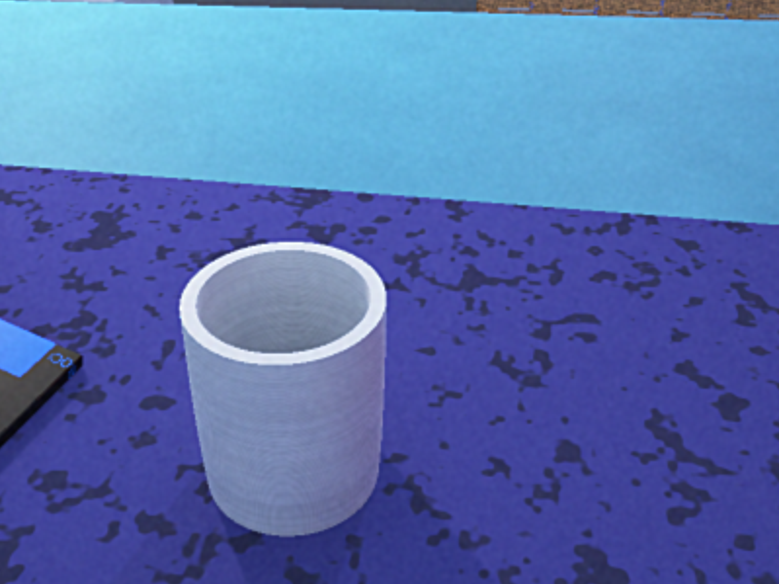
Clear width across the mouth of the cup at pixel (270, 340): 47 millimeters
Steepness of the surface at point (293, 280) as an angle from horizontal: 90°
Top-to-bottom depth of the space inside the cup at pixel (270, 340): 56 millimeters
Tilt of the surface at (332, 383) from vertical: 0°
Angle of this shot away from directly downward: 54°
